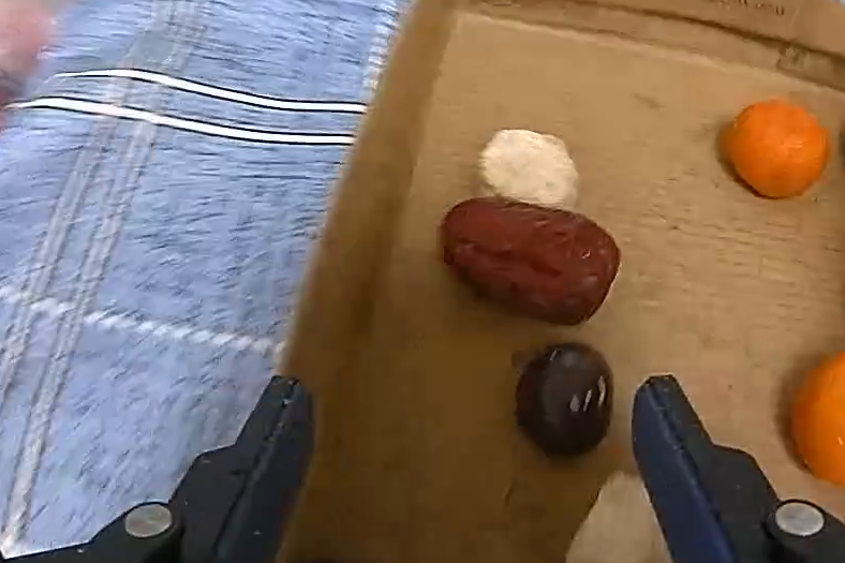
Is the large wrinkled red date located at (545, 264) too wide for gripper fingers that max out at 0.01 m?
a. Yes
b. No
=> a
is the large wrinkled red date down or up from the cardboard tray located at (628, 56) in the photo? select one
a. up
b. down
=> b
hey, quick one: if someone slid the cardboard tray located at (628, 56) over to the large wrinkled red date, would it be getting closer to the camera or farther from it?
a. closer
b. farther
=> a
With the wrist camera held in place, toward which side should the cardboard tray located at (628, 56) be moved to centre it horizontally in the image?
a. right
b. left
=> b
